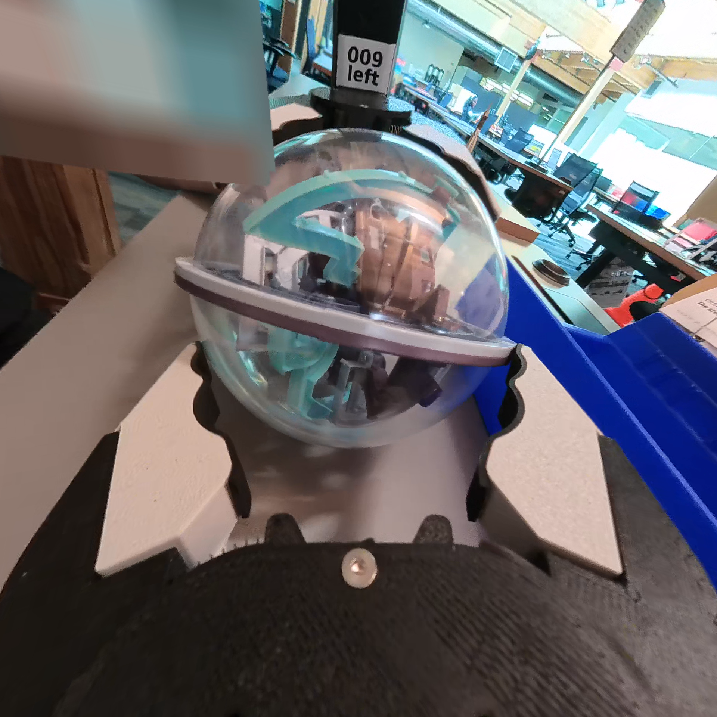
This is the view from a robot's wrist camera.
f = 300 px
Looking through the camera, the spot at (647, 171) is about 463.1 centimetres away.
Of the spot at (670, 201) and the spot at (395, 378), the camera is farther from the spot at (670, 201).
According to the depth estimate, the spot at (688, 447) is 27.2 centimetres from the camera.
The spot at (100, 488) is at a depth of 6.5 centimetres.
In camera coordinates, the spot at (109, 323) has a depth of 19.6 centimetres.
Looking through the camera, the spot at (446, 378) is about 11.7 centimetres away.
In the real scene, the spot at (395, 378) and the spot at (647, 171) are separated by 696.1 centimetres, point to point.
